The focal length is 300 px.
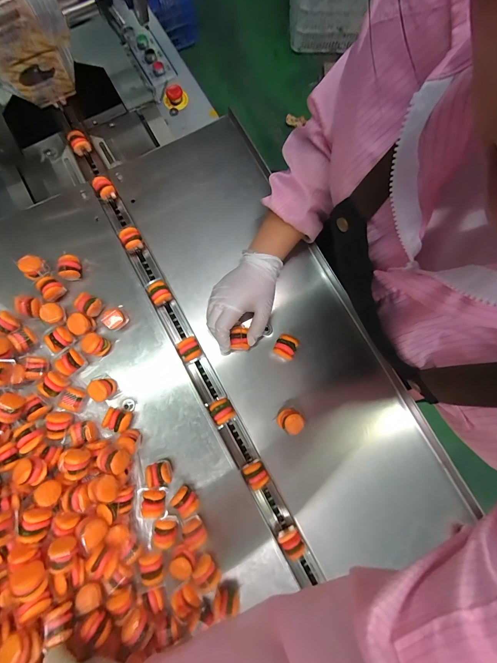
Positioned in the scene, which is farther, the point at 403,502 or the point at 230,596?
the point at 403,502

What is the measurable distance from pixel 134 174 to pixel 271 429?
1.516 feet

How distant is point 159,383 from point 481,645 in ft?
1.280

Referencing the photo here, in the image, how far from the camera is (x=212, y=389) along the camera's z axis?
1.571 feet

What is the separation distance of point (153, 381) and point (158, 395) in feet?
0.074

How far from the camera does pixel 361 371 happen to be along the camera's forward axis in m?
0.490

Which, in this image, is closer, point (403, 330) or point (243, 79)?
point (403, 330)

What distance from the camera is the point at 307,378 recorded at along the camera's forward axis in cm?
46.2

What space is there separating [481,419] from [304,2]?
1.760 m

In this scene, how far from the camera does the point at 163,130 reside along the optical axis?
0.558 m

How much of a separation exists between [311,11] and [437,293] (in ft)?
5.557

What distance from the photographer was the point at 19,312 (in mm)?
411

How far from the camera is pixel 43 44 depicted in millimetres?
371

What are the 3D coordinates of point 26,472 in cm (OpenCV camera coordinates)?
(-26.2, 16.6, 34.9)

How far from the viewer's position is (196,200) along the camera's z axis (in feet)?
1.596

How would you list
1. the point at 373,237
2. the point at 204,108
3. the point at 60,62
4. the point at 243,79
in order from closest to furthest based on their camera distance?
the point at 373,237 < the point at 60,62 < the point at 204,108 < the point at 243,79

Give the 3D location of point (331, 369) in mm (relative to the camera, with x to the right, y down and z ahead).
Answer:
(131, 60, 479)

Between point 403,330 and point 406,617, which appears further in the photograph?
point 403,330

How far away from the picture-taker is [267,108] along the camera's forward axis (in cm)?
158.8

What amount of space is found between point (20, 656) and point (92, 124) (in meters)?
0.715

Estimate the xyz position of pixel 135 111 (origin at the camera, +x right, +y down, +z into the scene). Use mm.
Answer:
(-204, -394, 521)

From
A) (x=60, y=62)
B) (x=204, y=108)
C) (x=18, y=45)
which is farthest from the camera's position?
(x=204, y=108)

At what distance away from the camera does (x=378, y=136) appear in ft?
0.795
